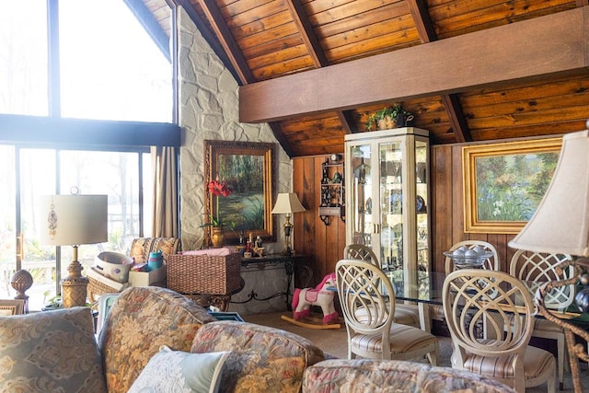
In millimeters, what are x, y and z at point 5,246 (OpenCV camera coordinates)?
(-2783, 478, 5312)

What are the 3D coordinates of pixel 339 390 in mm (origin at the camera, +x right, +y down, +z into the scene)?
(134, 581, 1653)

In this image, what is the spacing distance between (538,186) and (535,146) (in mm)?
349

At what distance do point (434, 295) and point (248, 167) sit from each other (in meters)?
3.51

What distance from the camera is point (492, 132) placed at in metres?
5.12

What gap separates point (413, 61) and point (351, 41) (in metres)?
0.78

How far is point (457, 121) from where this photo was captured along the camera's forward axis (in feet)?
16.6

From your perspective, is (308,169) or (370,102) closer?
(370,102)

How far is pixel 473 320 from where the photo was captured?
3.08 metres

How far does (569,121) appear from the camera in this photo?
458 centimetres

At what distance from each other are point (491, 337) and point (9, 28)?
5.13m

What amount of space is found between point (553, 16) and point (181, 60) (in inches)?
155

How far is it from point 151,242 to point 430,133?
3104 mm

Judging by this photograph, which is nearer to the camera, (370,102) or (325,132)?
(370,102)

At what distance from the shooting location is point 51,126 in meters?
5.41

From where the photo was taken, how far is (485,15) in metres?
4.22

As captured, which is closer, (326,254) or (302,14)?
(302,14)

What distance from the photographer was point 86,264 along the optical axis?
18.8 ft

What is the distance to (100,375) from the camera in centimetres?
239

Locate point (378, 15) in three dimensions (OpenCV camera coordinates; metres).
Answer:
(0.73, -1.58, 4.81)

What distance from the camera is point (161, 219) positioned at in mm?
6082
